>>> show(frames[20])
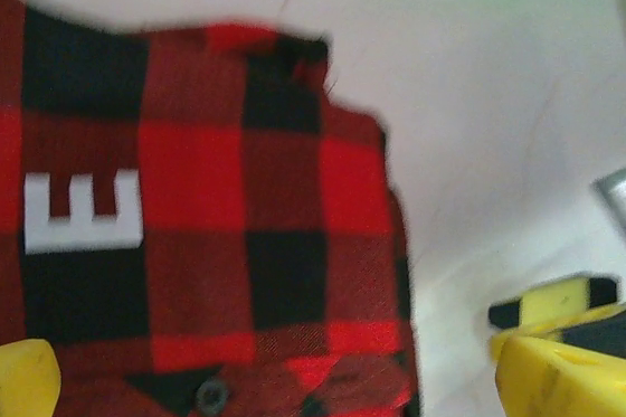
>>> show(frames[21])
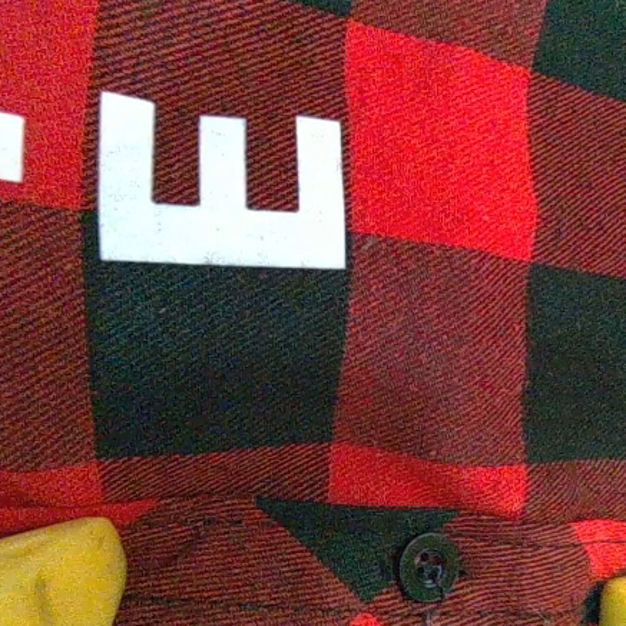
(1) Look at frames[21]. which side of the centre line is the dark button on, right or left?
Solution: right
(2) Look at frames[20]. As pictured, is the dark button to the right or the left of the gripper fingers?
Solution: left
